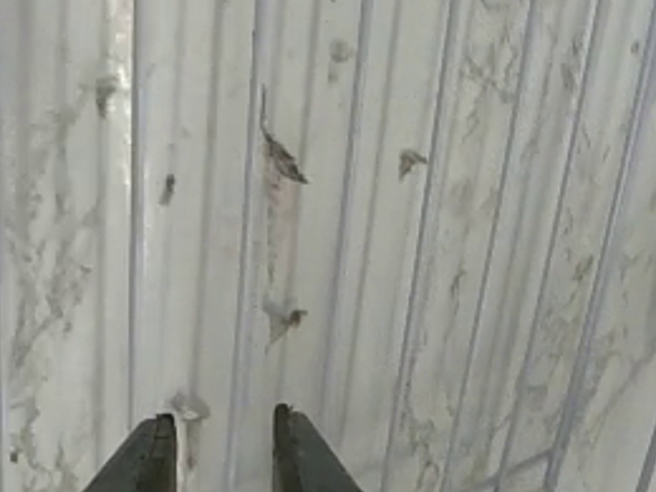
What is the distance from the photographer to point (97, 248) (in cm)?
21.6

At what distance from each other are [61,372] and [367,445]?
5.07 inches

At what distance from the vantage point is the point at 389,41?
0.264m

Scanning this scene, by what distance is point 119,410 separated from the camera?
236 mm

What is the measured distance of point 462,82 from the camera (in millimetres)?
293

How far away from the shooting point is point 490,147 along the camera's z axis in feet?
1.030

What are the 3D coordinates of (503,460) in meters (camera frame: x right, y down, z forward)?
(0.068, 0.084, 0.391)

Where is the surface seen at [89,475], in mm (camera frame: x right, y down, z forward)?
(-59, 56, 236)

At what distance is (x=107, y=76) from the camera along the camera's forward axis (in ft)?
0.671

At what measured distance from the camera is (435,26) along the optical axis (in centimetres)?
27.5

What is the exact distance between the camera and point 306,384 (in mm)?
286

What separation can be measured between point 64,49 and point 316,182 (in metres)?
0.085

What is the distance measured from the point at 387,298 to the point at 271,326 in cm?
4.8

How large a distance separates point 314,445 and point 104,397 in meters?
0.120

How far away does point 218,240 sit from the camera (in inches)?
9.53

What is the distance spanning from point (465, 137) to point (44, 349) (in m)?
0.146

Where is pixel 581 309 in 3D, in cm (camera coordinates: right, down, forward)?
(9.8, 2.5, 39.6)
